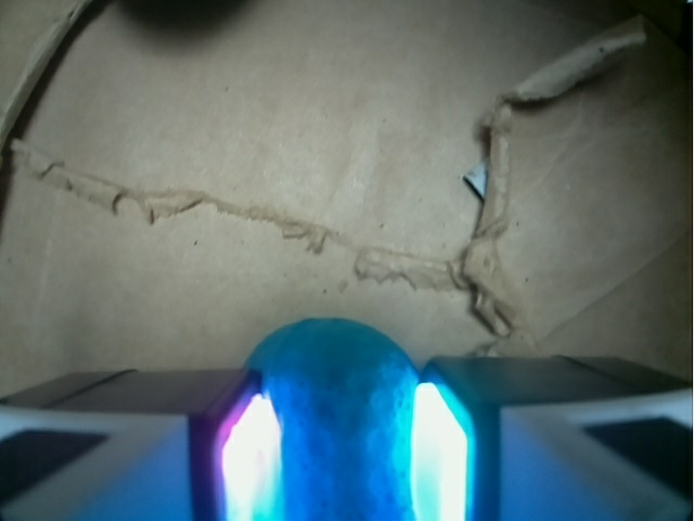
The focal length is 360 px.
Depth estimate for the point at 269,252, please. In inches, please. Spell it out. three inches
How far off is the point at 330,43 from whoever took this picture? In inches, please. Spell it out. three inches
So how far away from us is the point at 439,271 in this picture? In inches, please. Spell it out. three inches
